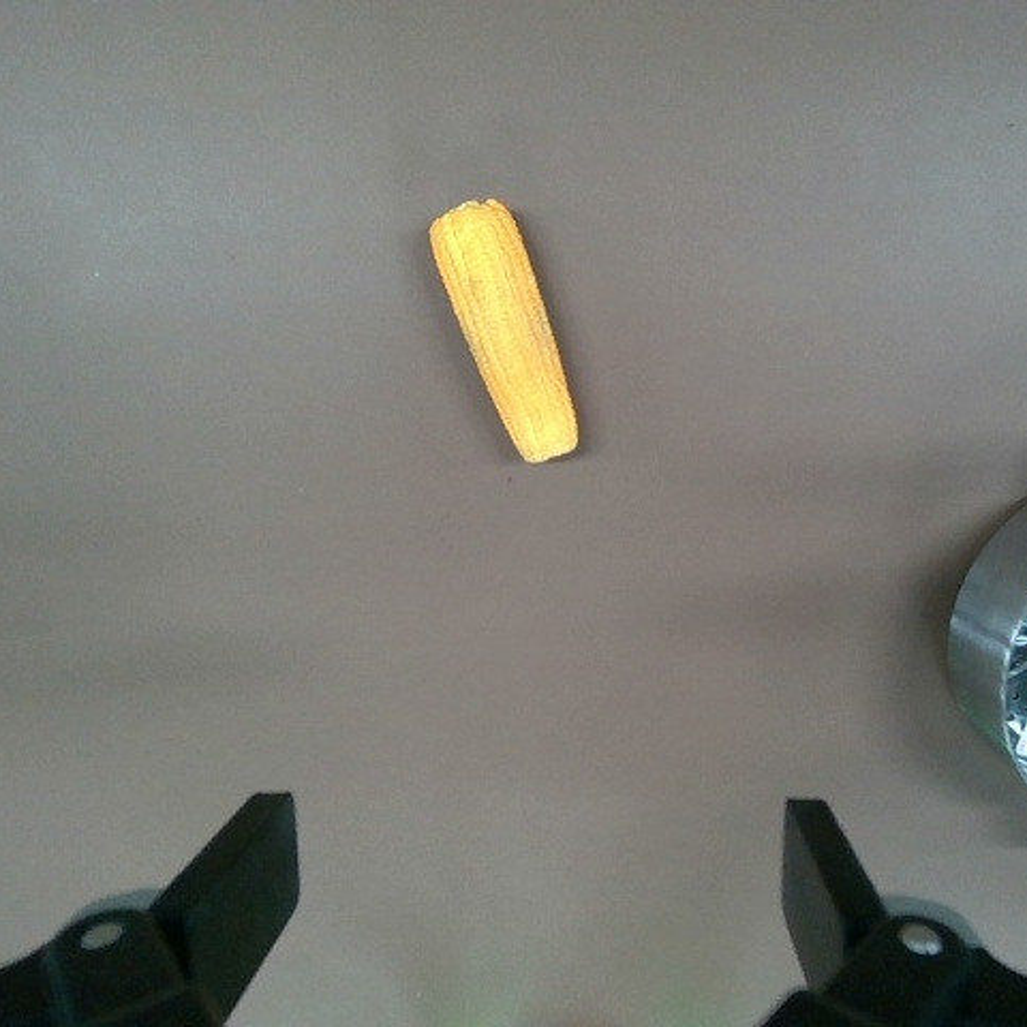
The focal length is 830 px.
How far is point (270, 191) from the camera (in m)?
0.487
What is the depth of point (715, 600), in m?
0.569
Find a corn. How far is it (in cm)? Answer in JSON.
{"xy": [476, 240], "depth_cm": 45.9}
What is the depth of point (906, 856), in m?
0.630
